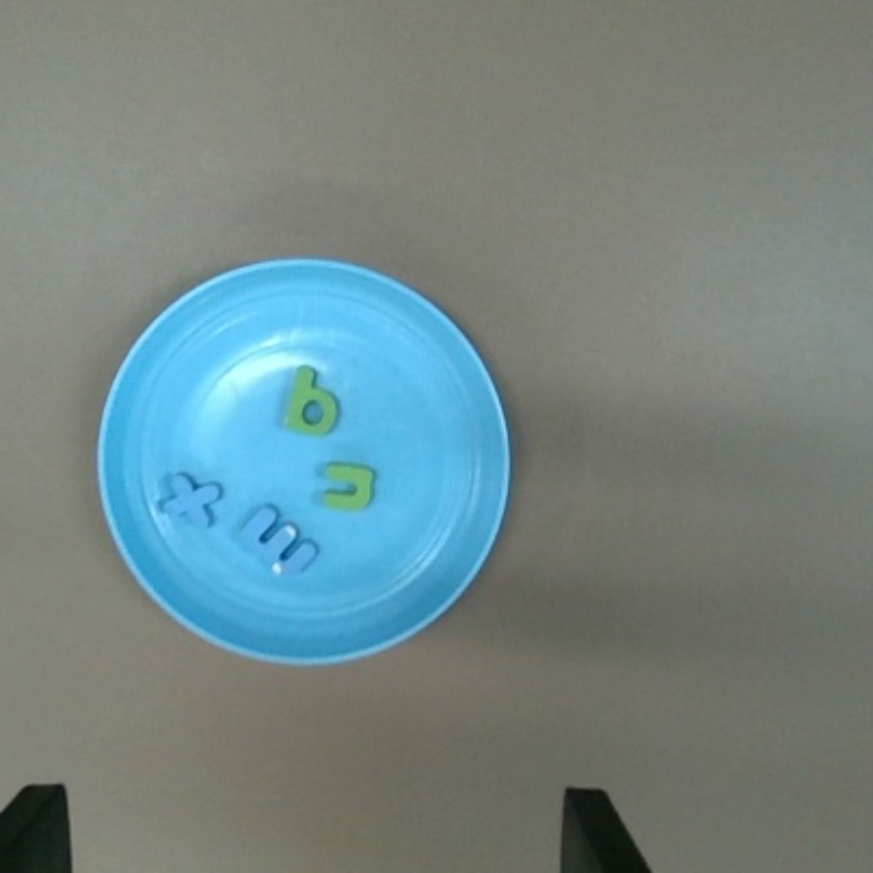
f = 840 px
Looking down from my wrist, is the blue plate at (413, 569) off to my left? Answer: no
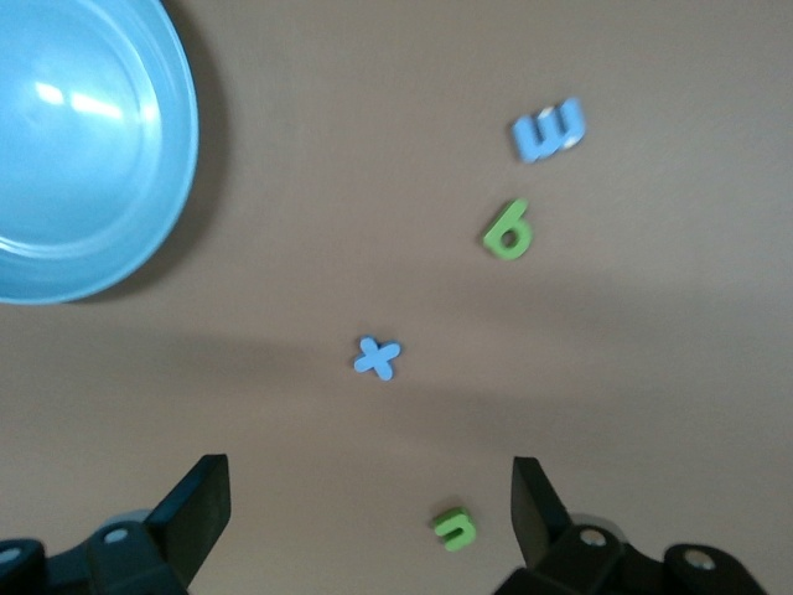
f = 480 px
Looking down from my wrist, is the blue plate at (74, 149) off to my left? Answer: yes
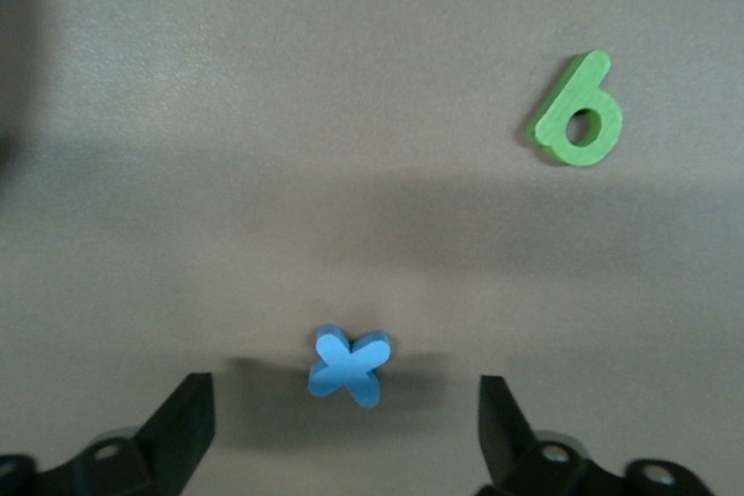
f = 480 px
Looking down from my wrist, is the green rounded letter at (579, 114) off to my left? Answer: no
